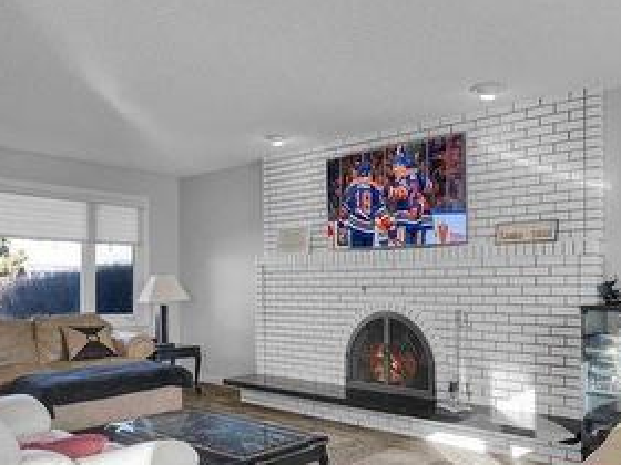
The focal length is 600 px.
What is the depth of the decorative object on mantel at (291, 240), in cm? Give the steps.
Endpoints: (276, 240), (310, 240)
True span ≈ 32.1 cm
Apparent span = 310 - 276 = 34 px
Distance = focal length * true span / apparent span = 600 * 32.1 / 34 = 566.5 cm
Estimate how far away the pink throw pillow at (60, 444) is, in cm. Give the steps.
Endpoints: (24, 448), (109, 442)
True span ≈ 32.5 cm
Apparent span = sqrt((109 - 24)^2 + (448 - 442)^2) = 85 px
Distance = focal length * true span / apparent span = 600 * 32.5 / 85 = 229.4 cm
